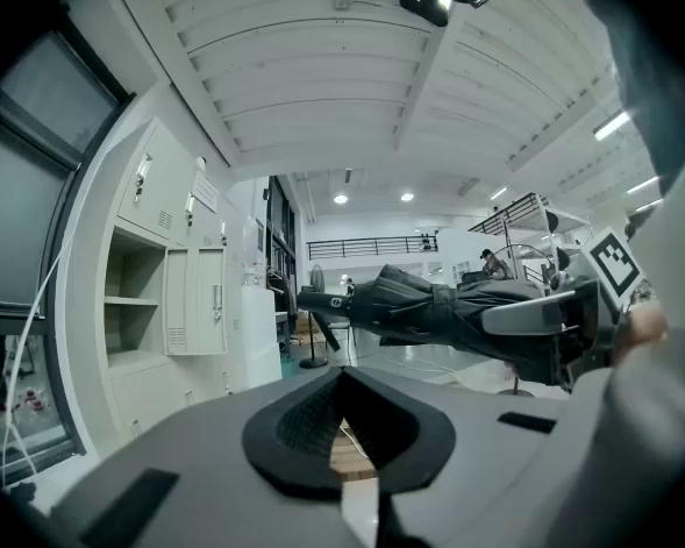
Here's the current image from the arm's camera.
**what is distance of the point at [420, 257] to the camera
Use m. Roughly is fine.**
6.7 m.

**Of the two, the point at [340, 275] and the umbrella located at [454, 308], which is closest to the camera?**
The umbrella located at [454, 308].

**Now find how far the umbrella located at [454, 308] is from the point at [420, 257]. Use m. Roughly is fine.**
7.2 m.

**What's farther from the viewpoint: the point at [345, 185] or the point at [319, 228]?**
The point at [319, 228].

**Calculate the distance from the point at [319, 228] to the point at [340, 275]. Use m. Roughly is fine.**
2.0 m.

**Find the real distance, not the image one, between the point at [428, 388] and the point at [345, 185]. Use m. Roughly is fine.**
6.0 m.

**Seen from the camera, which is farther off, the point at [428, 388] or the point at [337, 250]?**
The point at [337, 250].

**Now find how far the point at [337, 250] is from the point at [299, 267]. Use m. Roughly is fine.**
1.7 m.

